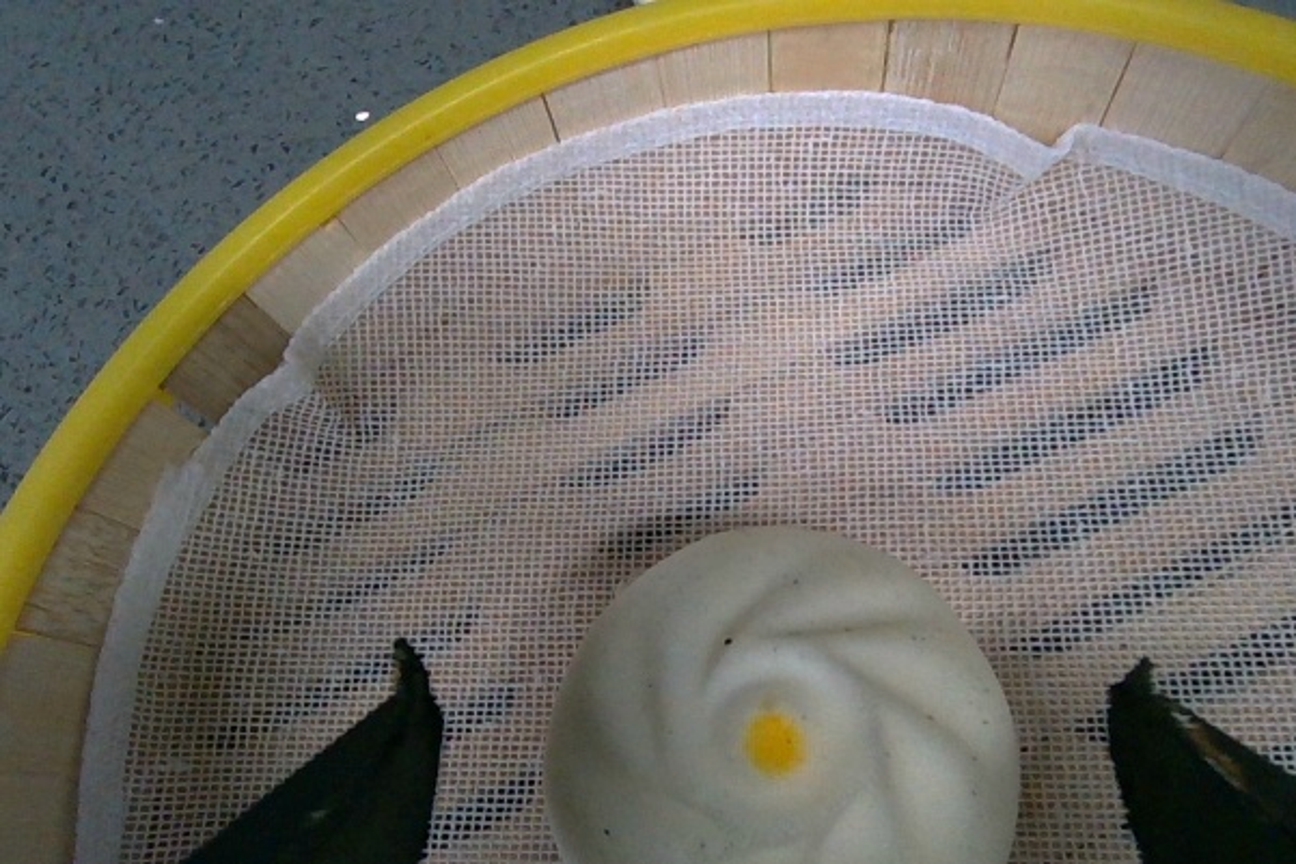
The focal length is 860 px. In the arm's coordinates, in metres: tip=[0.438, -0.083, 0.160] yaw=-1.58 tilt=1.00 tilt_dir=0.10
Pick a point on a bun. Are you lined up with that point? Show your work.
Bun: pixel (775, 778)
Where the gripper would land if lowered straight down: (764, 711)
Offset right in the picture ≈ 0.001 m
Offset up in the picture ≈ -0.010 m
Picture right, in the arm's axes = (cos(yaw), sin(yaw)) = (cos(-1.58), sin(-1.58)) = (-0.009, -1.000)
Picture up, in the arm's axes = (-sin(yaw), cos(yaw)) = (1.000, -0.009)
Move = offset right · picture right + offset up · picture up = 0.001 · (-0.009, -1.000) + (-0.010) · (1.000, -0.009) = (-0.010, -0.001) m
Target = tip + move = (0.438, -0.083) + (-0.010, -0.001) = (0.428, -0.084) m
Distance to move = √((-0.010)² + (-0.001)²) = 0.010 m
Lined up (within 0.02 m)? 0.010 < 0.02, so yes
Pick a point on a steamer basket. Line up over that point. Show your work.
Steamer basket: pixel (240, 345)
Where the gripper would land if lowered straight down: (764, 711)
Offset right in the picture ≈ -0.073 m
Offset up in the picture ≈ 0.051 m
Picture right, in the arm's axes = (cos(yaw), sin(yaw)) = (cos(-1.58), sin(-1.58)) = (-0.009, -1.000)
Picture up, in the arm's axes = (-sin(yaw), cos(yaw)) = (1.000, -0.009)
Move = offset right · picture right + offset up · picture up = -0.073 · (-0.009, -1.000) + 0.051 · (1.000, -0.009) = (0.052, 0.073) m
Target = tip + move = (0.438, -0.083) + (0.052, 0.073) = (0.490, -0.010) m
Distance to move = √(0.052² + 0.073²) = 0.090 m
Lined up to begin with (within 0.02 m)? 0.090 ≥ 0.02, so no
